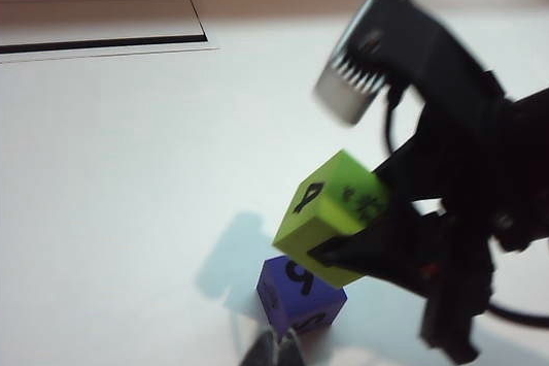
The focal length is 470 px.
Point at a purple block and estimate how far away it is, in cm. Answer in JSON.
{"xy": [298, 300], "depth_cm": 34.9}
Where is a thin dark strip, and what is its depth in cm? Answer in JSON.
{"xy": [172, 39], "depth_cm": 58.2}
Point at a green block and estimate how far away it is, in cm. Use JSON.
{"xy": [341, 197], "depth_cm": 26.4}
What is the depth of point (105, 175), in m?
0.439
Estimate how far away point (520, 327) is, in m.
0.438
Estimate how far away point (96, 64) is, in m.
0.526
